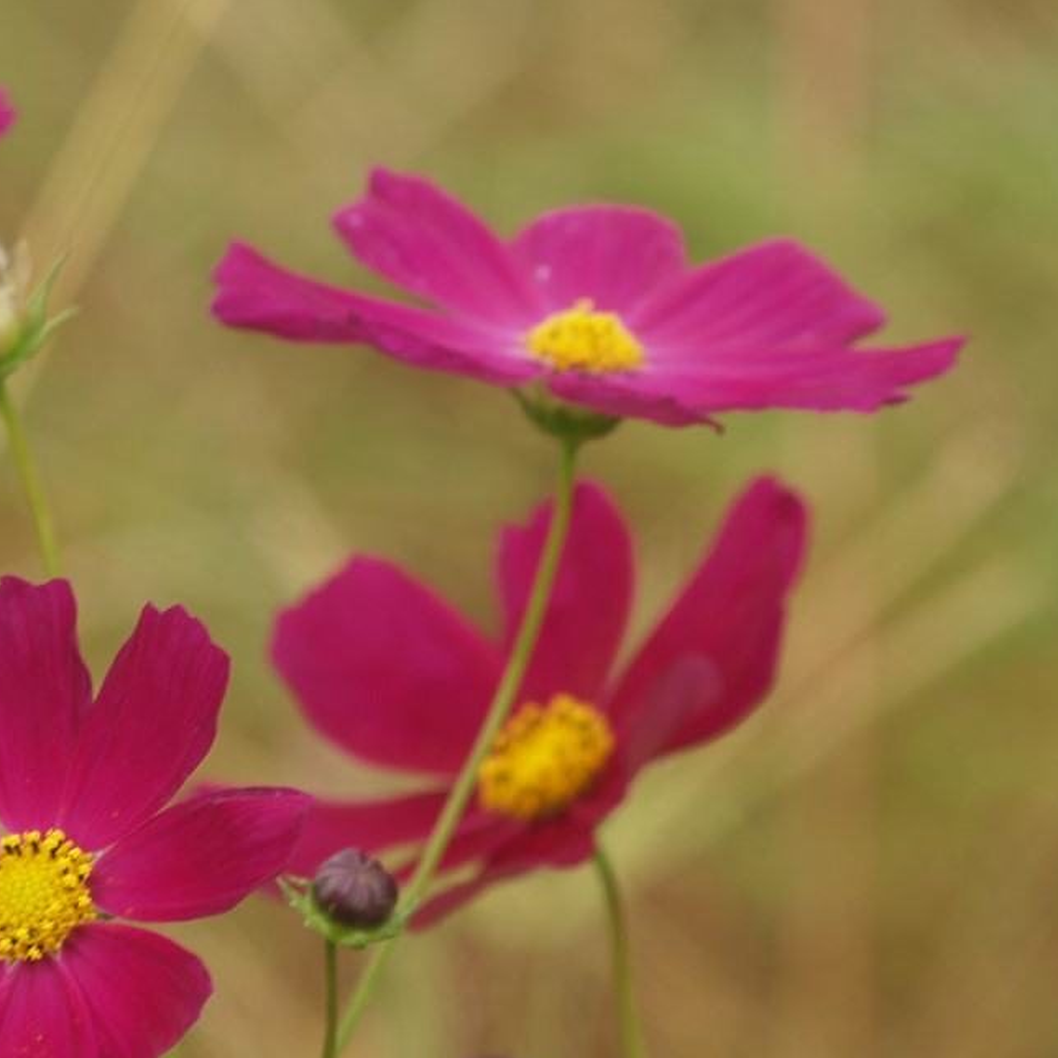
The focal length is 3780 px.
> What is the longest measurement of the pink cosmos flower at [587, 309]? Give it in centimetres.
8.5
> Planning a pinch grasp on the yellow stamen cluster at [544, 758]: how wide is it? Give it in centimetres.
1.7
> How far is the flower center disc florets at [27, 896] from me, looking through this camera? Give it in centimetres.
37.6
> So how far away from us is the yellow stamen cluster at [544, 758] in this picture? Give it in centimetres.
43.6
